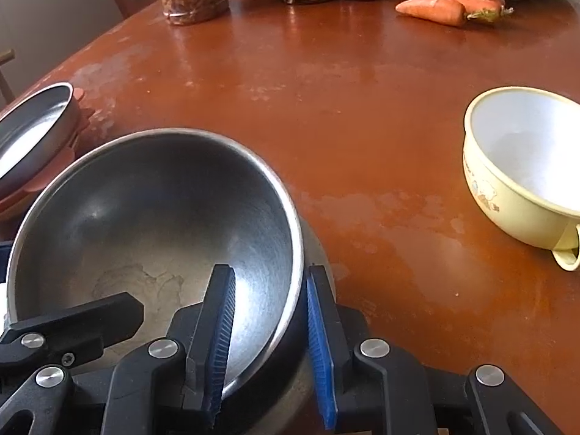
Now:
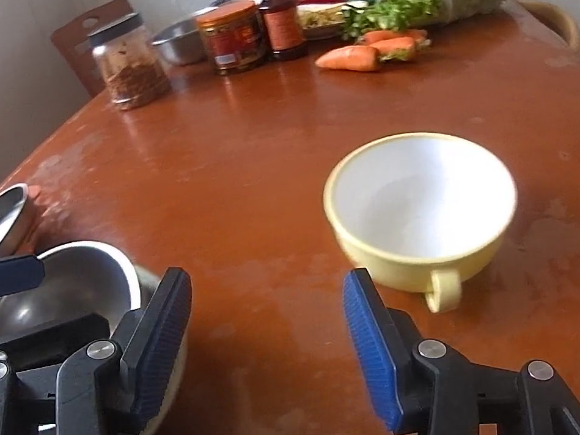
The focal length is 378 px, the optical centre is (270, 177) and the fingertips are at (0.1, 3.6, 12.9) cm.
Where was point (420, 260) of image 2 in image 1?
[566, 212]
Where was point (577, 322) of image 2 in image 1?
out of view
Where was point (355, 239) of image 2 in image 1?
[506, 178]
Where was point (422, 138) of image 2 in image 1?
[542, 95]
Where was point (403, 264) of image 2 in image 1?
[551, 212]
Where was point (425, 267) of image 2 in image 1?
[570, 219]
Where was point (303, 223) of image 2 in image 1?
[400, 161]
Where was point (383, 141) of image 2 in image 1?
[504, 90]
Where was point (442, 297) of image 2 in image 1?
out of view
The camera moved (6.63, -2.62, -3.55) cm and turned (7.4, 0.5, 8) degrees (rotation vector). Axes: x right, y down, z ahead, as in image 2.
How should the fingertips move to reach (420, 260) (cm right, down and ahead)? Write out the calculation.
In image 1: (566, 212)
Lens distortion: too large to triangulate
Depth by eye ≈ 16.6 cm
Right of the camera ≈ 7.1 cm
Down from the camera ≈ 3.9 cm
Offset = (right, down, depth) − fingertips = (7.1, 3.9, 16.6) − (0.1, 3.6, 12.9) = (7.0, 0.3, 3.7) cm
Between the fingers? no
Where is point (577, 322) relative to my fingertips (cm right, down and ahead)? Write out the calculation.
In image 1: out of view, so can't triangulate
Depth by eye ≈ 14.9 cm
Right of the camera ≈ 17.4 cm
Down from the camera ≈ 8.2 cm
Offset = (right, down, depth) − fingertips = (17.4, 8.2, 14.9) − (0.1, 3.6, 12.9) = (17.3, 4.6, 2.0) cm
Between the fingers? no
